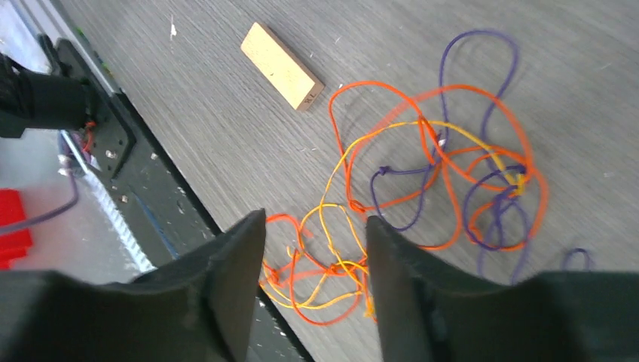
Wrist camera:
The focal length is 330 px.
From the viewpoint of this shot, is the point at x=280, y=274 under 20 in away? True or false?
True

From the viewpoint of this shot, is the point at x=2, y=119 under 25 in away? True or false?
True

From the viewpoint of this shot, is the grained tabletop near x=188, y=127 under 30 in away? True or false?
True

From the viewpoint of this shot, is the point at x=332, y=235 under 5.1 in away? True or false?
False

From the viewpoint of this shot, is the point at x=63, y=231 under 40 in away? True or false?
True

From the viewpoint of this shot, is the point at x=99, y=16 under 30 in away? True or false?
True

